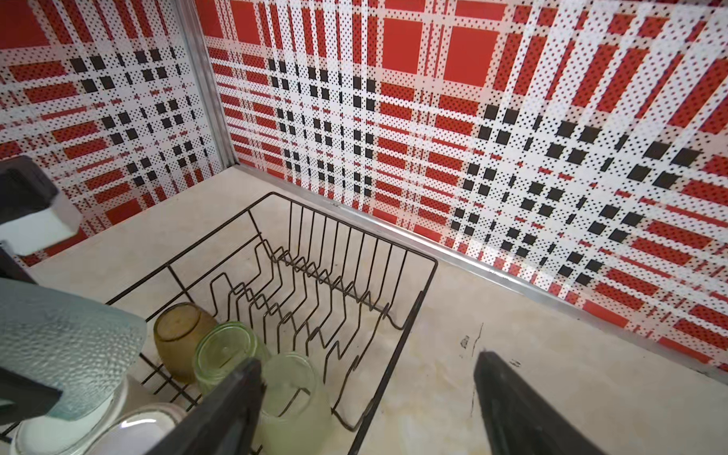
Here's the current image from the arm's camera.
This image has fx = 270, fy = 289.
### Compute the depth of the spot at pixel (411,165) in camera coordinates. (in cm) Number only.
57.1

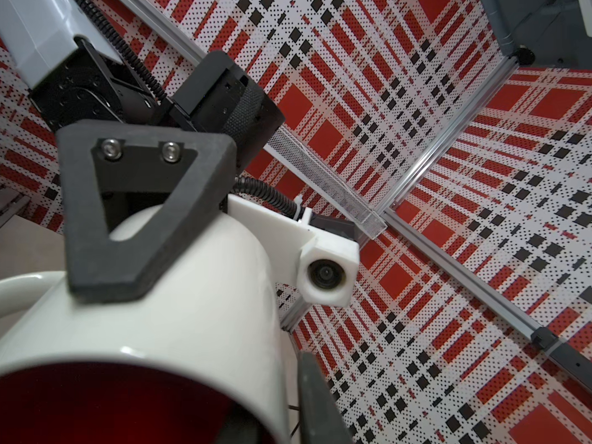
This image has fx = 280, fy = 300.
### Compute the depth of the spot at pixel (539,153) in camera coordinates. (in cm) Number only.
63.8

